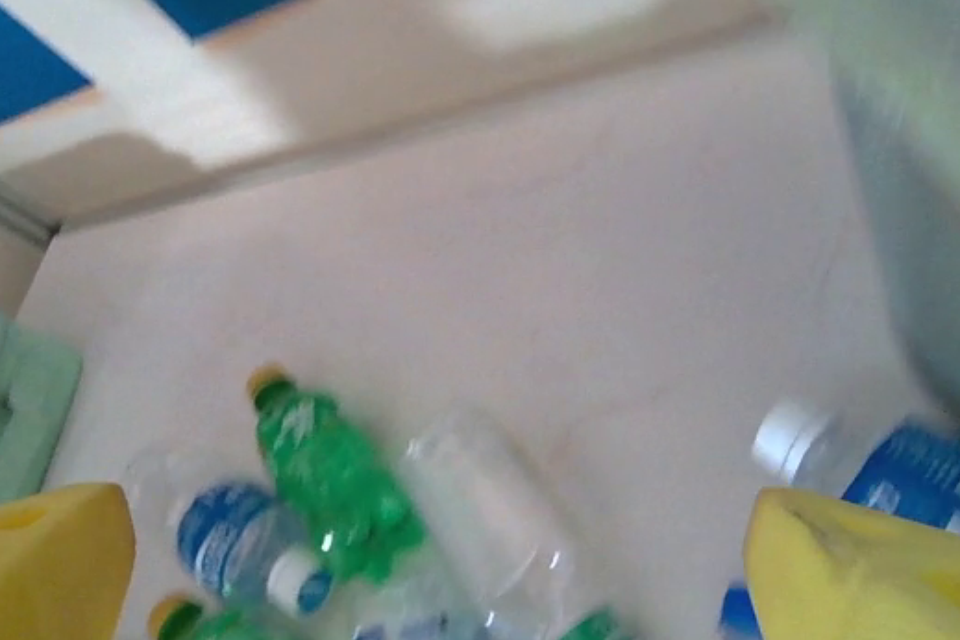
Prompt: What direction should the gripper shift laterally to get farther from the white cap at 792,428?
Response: Left.

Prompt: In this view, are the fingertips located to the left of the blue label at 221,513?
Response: Nope.

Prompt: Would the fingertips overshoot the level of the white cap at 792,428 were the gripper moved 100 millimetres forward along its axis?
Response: Nope.

